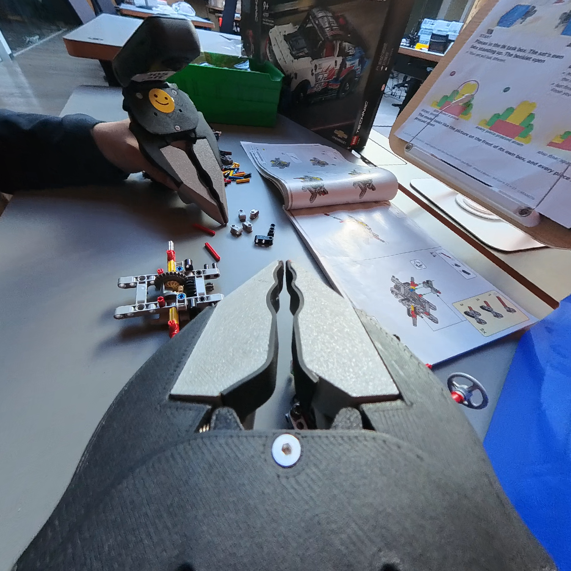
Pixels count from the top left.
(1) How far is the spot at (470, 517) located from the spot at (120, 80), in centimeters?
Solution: 39.0 cm
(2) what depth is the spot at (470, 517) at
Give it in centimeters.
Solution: 4.1 cm
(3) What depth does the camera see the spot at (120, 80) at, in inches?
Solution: 9.9 in
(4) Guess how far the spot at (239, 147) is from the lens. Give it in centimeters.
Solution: 49.4 cm
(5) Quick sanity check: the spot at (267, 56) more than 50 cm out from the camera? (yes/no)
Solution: yes
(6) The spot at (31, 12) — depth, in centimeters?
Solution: 415.3 cm
